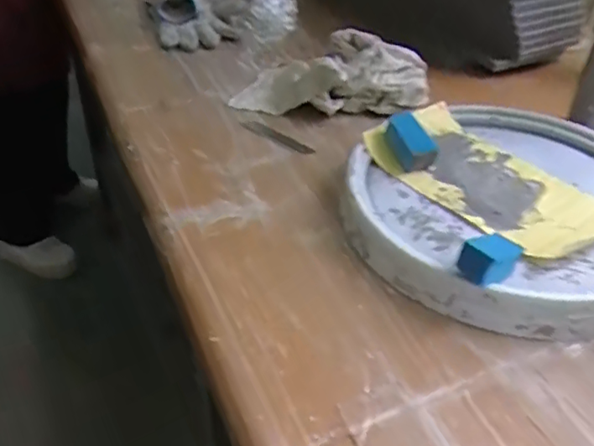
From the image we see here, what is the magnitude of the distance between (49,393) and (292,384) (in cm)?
120.7

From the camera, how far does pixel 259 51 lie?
0.89 meters

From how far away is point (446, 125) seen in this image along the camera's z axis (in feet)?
2.07

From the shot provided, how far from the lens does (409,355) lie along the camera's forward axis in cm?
42.2

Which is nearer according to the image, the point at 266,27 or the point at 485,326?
the point at 485,326

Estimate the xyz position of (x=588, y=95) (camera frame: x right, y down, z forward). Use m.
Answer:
(0.317, -0.139, 0.639)

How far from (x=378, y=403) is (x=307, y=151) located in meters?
0.32

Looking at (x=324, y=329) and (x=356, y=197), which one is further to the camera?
(x=356, y=197)

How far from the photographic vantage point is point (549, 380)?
1.338 feet

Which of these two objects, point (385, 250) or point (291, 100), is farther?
point (291, 100)

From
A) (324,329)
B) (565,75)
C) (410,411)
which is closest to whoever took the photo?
(410,411)

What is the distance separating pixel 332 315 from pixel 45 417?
1.21 m

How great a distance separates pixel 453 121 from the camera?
2.084 ft

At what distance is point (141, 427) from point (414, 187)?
1110 millimetres

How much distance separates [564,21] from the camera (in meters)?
0.80

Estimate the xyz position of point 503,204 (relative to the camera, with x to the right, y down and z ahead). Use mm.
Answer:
(188, -17, 534)

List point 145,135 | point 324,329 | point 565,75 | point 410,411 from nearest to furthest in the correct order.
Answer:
1. point 410,411
2. point 324,329
3. point 145,135
4. point 565,75

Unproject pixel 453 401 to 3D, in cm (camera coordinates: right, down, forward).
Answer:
(10.5, 11.9, 39.3)

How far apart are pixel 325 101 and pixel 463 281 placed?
0.32 meters

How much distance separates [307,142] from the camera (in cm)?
65.5

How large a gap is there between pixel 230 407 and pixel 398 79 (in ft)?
1.44

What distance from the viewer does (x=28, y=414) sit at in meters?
1.42

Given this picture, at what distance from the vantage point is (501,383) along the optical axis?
405mm
